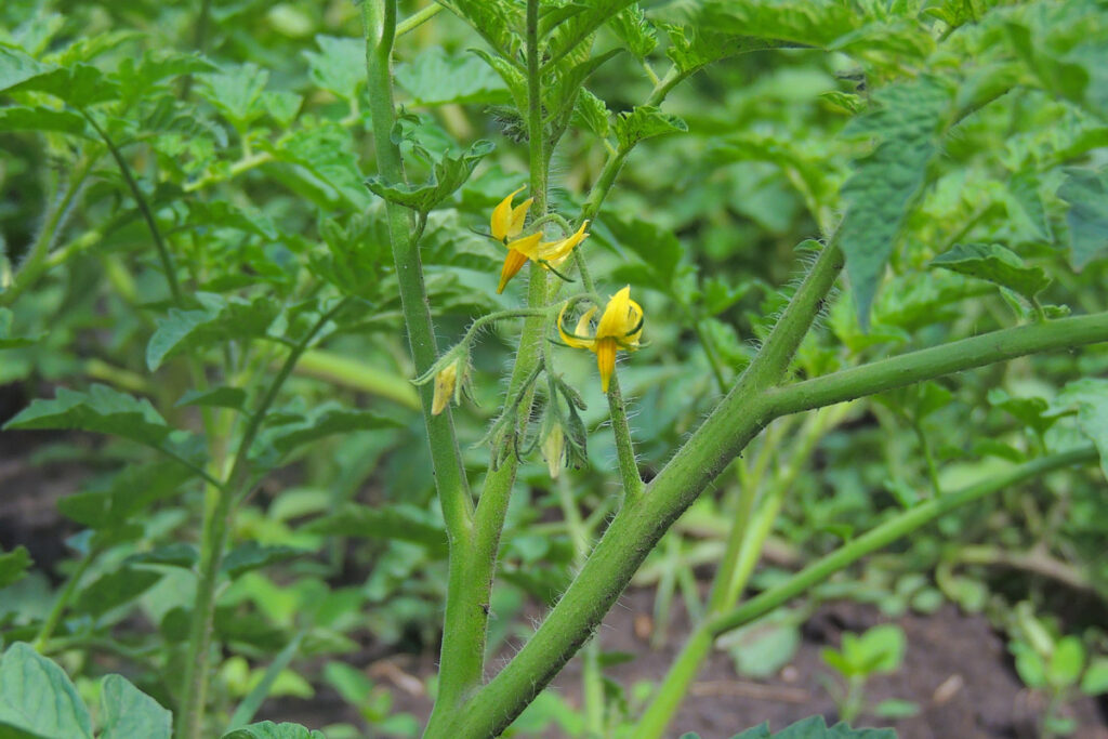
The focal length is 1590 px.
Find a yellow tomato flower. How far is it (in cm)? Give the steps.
Location: (607, 331)
Opposite edges: (590, 351), (635, 303)
Size in the image = sqrt((635 - 590)^2 + (351 - 303)^2) = 66 px
Actual size: about 1.7 cm
Distance from the camera = focal length * actual size / size in the image = 1590 * 1.7 / 66 = 41.0 cm
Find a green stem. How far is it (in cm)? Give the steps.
Location: (141, 209)
Opposite edges: (83, 108), (179, 304)
Size in the image = sqrt((179 - 83)^2 + (304 - 108)^2) = 218 px
Actual size: about 7.9 cm
Distance from the camera = focal length * actual size / size in the image = 1590 * 7.9 / 218 = 57.6 cm
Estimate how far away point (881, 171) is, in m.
0.36
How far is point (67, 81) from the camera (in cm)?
51.6
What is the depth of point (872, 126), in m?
0.36
